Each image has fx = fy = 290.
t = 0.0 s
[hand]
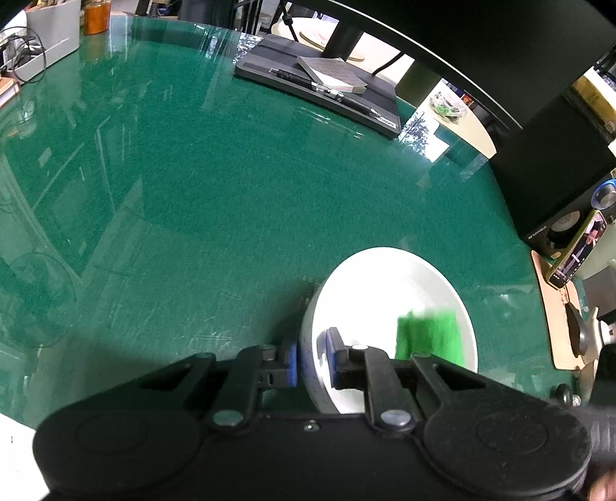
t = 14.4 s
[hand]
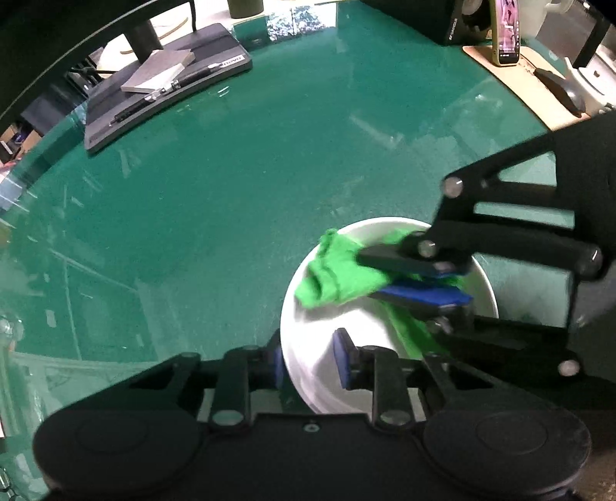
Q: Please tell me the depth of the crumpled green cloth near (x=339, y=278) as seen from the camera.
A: 13.3 centimetres.
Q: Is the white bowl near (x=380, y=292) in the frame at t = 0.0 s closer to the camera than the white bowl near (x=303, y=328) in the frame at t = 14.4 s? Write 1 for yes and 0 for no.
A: 0
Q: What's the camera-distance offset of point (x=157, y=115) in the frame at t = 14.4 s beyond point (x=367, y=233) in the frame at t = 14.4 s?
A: 9.9 centimetres.
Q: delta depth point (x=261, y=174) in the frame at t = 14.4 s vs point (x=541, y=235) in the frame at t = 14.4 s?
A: 15.0 centimetres.
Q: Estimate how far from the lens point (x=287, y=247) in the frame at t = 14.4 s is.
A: 19.7 centimetres.
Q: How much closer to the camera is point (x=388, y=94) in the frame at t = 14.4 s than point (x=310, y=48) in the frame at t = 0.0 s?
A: 10.4 centimetres.
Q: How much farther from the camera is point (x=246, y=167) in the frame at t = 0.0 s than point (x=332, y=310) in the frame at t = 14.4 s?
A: 5.3 centimetres.
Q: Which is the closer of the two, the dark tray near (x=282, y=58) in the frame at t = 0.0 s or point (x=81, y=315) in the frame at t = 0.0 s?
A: Point (x=81, y=315) in the frame at t = 0.0 s.
